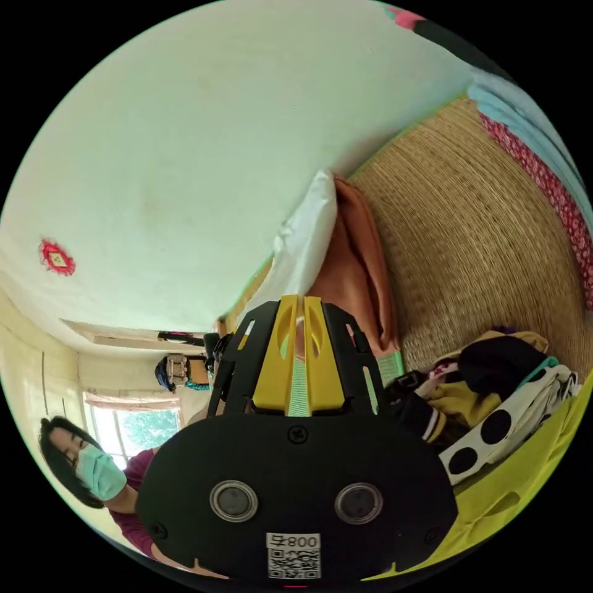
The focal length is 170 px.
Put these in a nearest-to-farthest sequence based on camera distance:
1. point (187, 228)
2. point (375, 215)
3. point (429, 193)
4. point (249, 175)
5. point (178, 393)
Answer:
point (429, 193)
point (375, 215)
point (249, 175)
point (187, 228)
point (178, 393)

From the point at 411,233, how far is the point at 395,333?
0.511 feet

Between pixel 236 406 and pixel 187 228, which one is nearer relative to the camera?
pixel 236 406

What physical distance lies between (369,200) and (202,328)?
150.8 centimetres

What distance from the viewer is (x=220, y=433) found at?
43mm

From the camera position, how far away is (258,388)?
0.209 ft

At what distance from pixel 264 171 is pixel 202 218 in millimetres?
219

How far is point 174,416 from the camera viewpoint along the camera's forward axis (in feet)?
7.29

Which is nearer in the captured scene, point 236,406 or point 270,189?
point 236,406

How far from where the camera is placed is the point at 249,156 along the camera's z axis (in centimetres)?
28.1

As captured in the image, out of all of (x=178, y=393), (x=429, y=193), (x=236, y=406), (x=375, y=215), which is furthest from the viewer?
(x=178, y=393)

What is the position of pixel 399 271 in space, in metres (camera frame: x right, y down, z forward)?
(0.157, -0.047, 0.239)

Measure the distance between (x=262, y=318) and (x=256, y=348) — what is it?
0.02m

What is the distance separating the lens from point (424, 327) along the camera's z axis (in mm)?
205

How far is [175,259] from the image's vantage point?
1.738ft

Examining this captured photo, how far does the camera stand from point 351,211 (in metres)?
0.25

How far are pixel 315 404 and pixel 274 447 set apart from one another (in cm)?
2.4

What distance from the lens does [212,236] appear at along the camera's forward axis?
48.5cm

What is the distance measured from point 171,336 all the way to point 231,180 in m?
1.47

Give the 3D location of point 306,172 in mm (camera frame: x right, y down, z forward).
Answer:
(19, -303, 342)

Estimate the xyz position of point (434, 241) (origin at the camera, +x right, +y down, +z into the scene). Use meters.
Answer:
(0.195, -0.087, 0.195)

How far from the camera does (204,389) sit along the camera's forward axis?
2.35 metres

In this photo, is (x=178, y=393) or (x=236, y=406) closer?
(x=236, y=406)
